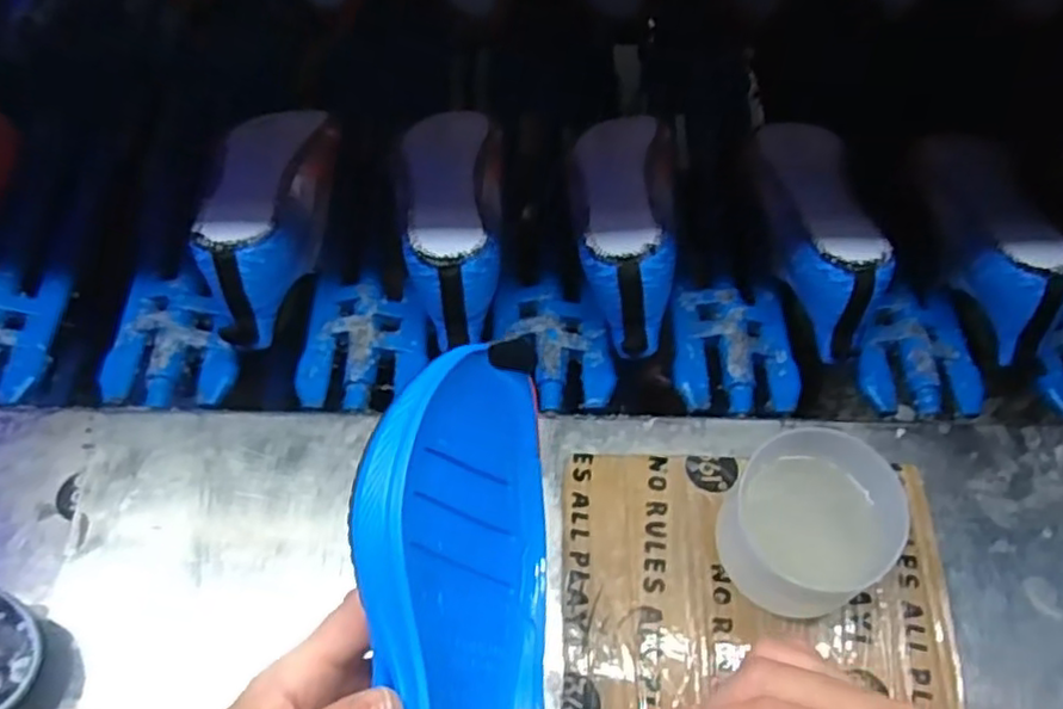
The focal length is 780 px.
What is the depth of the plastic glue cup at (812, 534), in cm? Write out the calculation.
Opposite edges: (716, 522), (909, 522)
Actual size ≈ 11.2 cm
Size in the image = 909 - 716 = 193 px
Depth = focal length * actual size / size in the image = 780 * 11.2 / 193 = 45.3 cm
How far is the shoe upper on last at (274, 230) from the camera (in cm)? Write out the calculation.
Opposite edges: (315, 110), (236, 348)
Actual size ≈ 19.0 cm
Size in the image = sqrt((315 - 236)^2 + (348 - 110)^2) = 251 px
Depth = focal length * actual size / size in the image = 780 * 19.0 / 251 = 59.0 cm
